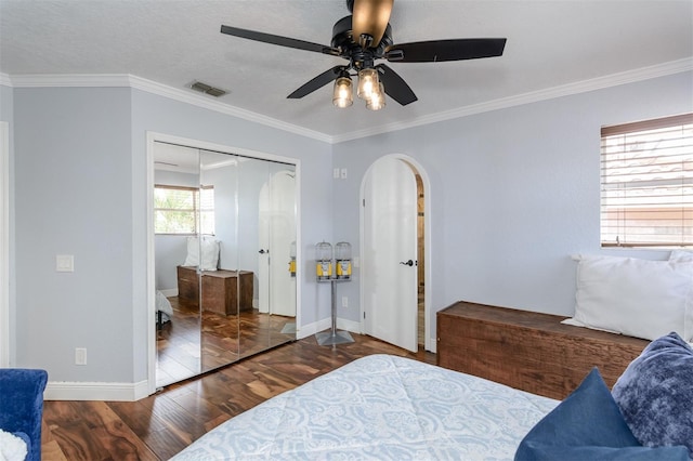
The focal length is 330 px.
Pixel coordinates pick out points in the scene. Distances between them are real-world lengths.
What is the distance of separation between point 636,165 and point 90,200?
4164 mm

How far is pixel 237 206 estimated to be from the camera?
10.4 feet

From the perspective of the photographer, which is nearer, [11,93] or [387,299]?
[11,93]

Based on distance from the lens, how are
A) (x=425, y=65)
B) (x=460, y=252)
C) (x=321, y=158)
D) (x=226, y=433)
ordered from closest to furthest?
(x=226, y=433), (x=425, y=65), (x=460, y=252), (x=321, y=158)

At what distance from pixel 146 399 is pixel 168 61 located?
2479 mm

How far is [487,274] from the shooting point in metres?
3.07

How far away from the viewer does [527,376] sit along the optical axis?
2.35m

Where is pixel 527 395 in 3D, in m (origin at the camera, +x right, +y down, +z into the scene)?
(0.74, 0.67, 1.34)

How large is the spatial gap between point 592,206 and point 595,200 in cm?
4

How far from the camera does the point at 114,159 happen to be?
2.50m

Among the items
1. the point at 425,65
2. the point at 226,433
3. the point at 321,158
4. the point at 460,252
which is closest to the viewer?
the point at 226,433

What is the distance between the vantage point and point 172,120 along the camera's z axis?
8.95 feet

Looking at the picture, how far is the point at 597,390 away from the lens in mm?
920

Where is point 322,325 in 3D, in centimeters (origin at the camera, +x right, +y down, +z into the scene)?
(-30, 118, 410)

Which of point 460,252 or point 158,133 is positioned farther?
point 460,252

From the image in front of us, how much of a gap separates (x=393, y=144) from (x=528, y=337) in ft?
7.59

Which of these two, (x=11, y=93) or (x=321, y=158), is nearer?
(x=11, y=93)

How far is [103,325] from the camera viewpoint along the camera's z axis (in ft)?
8.25

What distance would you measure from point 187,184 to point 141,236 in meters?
0.56

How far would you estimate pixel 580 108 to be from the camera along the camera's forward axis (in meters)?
2.63

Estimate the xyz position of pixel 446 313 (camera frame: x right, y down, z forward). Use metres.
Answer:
(0.85, 0.70, 2.79)

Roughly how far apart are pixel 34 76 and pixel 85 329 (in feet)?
6.28

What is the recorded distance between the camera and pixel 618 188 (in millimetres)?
2578
